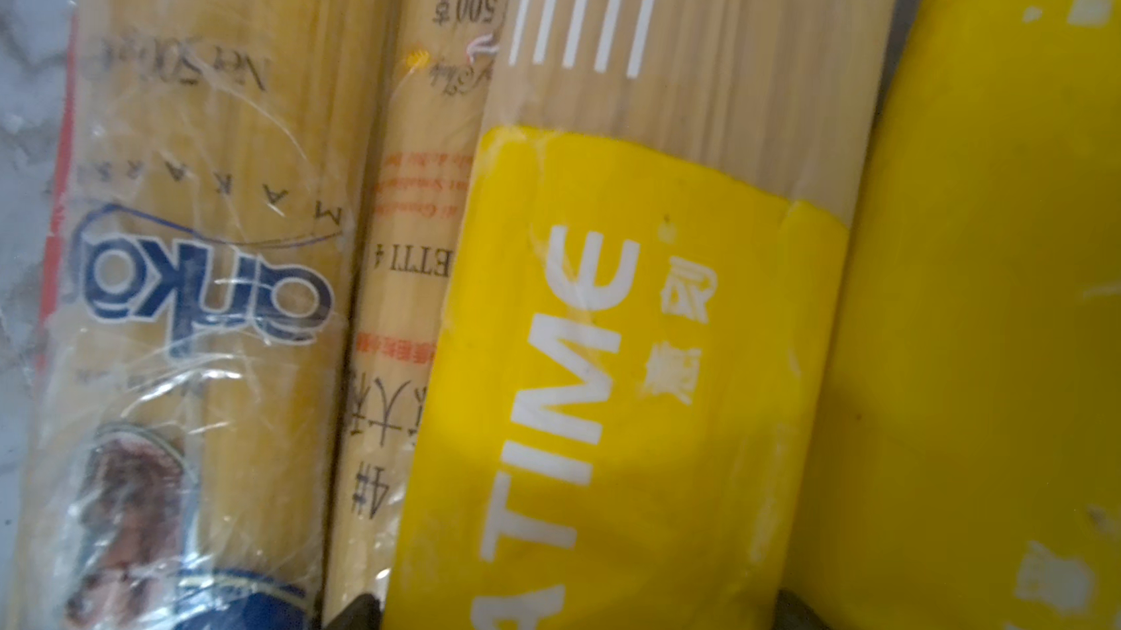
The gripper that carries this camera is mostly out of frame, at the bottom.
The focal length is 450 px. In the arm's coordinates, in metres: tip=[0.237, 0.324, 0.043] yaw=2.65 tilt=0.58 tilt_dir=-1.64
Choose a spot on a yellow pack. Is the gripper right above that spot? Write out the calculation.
Yellow pack: at (1008, 543)
Spot straight below the gripper: (571, 617)
Gap right in the picture ≈ 0.075 m
Gap up in the picture ≈ 0.021 m
Picture right, in the arm's axes = (cos(yaw), sin(yaw)) = (cos(2.65), sin(2.65)) = (-0.882, 0.472)
Picture up, in the arm's axes = (-sin(yaw), cos(yaw)) = (-0.472, -0.882)
Move = gap right × picture right + gap up × picture up = 0.075 × (-0.882, 0.472) + 0.021 × (-0.472, -0.882) = (-0.076, 0.017) m
Target = tip + move = (0.237, 0.324) + (-0.076, 0.017) = (0.161, 0.341) m
Length of the move = √((-0.076)² + 0.017²) = 0.078 m
Lined up (within 0.02 m)? 0.078 ≥ 0.02, so no
